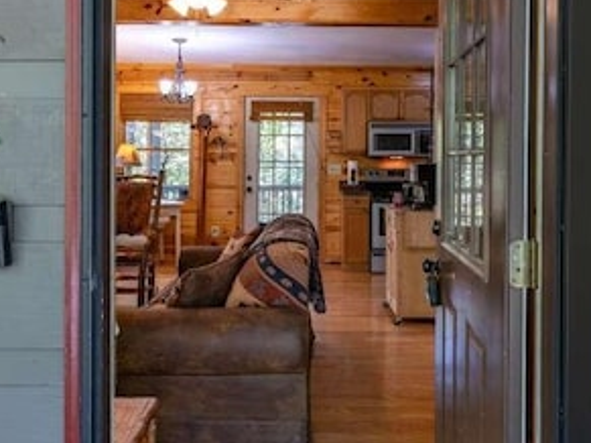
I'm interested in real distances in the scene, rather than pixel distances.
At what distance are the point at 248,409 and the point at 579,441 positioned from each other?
6.40 ft

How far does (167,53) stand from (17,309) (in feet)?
21.1

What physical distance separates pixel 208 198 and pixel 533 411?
297 inches

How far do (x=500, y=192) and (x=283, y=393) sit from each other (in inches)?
68.4

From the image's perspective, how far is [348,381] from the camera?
4.08m

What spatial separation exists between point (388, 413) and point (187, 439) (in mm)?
1114

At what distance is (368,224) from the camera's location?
27.1 feet

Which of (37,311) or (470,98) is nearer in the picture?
(37,311)

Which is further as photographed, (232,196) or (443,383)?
(232,196)

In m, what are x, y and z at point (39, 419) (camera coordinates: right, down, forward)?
(-0.47, 0.36, 1.25)

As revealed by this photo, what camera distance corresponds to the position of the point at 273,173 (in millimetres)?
8719

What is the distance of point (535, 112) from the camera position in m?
1.36

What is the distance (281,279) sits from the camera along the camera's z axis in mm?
3098

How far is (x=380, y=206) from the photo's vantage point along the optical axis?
7945 millimetres

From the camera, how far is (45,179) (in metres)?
1.21

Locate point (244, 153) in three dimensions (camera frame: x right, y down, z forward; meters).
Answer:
(-0.66, -0.90, 8.67)

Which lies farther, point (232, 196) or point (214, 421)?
point (232, 196)

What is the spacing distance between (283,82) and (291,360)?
19.9ft

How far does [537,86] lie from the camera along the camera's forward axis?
1347 millimetres

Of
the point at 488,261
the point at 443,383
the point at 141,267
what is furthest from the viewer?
the point at 141,267

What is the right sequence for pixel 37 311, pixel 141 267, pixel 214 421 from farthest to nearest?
pixel 141 267 > pixel 214 421 > pixel 37 311

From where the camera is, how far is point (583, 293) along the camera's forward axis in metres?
1.19

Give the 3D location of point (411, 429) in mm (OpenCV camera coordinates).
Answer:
(563, 1002, 3360)
